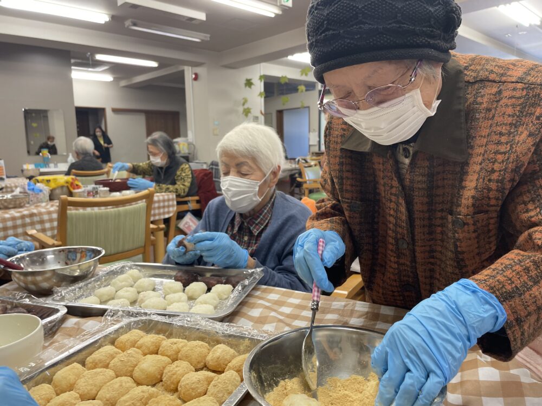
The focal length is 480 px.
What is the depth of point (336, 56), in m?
0.68
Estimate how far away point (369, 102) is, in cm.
72.5
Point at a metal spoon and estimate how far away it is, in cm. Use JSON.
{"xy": [309, 340], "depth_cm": 69.7}
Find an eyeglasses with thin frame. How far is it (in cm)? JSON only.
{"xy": [370, 97], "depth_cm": 71.9}
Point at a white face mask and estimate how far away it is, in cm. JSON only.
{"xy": [393, 120], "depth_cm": 74.6}
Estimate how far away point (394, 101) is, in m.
0.72
